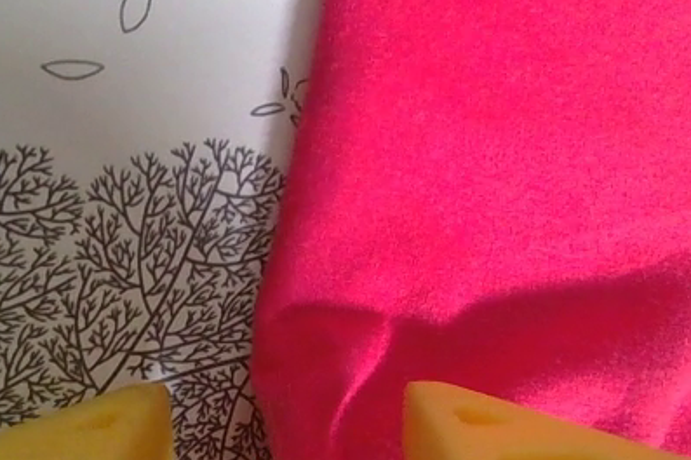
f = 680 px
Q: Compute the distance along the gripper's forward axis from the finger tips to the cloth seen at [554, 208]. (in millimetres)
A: I'd say 39 millimetres.
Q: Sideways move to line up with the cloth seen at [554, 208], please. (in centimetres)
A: I'd say 4.9 centimetres right.
